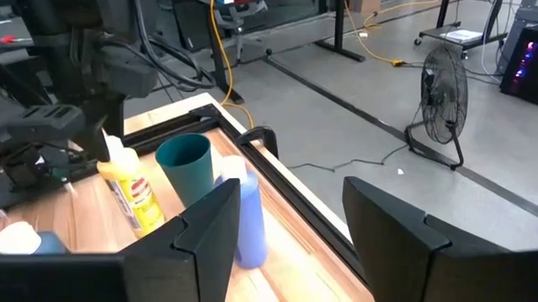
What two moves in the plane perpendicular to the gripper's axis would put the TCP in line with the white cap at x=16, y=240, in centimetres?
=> 23.3 cm left, then 12.2 cm down
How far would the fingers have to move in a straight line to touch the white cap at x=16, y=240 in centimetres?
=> 28.7 cm
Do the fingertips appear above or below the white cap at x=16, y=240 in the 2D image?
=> above
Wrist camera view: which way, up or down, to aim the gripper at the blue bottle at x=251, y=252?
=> down
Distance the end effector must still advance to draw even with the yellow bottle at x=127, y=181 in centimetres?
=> 24.2 cm
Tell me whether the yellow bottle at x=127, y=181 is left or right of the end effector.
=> left
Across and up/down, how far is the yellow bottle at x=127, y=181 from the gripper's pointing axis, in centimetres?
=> 19.4 cm left, then 13.3 cm down
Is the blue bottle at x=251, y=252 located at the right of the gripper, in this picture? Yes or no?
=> no
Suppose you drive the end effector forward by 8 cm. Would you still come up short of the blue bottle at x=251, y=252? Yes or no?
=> yes
